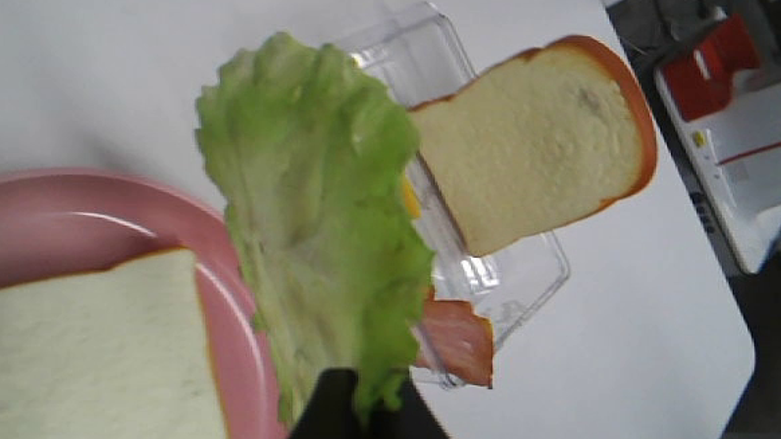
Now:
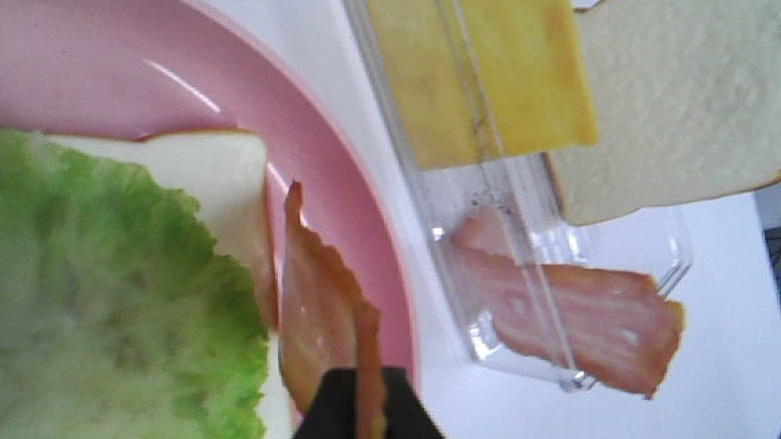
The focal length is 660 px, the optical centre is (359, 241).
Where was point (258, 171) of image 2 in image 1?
[189, 271]
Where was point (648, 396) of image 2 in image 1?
[490, 387]
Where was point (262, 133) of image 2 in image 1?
[191, 244]
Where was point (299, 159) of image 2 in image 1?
[219, 256]
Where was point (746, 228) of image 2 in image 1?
[684, 223]
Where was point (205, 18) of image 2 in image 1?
[137, 184]
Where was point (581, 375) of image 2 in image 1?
[453, 376]
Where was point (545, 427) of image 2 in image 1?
[471, 418]
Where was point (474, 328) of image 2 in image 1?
hidden
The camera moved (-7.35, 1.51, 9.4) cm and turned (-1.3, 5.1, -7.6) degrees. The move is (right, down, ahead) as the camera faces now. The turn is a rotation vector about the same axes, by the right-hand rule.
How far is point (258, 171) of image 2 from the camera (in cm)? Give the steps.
Same point in image 1: (189, 271)
Lens distortion: small
Without the rotation = (189, 271) rotated by (1.3, -5.1, 7.6) degrees = (123, 229)
Disparity in x = 123 - 258 = -135 px
Pixels from centre = 123 - 359 = -236 px
Depth = (focal length * move right - pixels from centre * move ahead) / disparity = (660 * (-7.35) - (-236) * 9.4) / (-135) = (-4851 - (-2218.4)) / (-135) = -2632.6 / (-135) = 19.5 cm
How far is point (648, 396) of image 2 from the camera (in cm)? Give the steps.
Same point in image 1: (490, 387)
Lens distortion: small
Without the rotation = (490, 387) rotated by (1.3, -5.1, 7.6) degrees = (411, 382)
Disparity in x = 411 - 648 = -237 px
Pixels from centre = 411 - 359 = 52 px
Depth = (focal length * move right - pixels from centre * move ahead) / disparity = (660 * (-7.35) - 52 * 9.4) / (-237) = (-4851 - 488.8) / (-237) = -5339.8 / (-237) = 22.5 cm
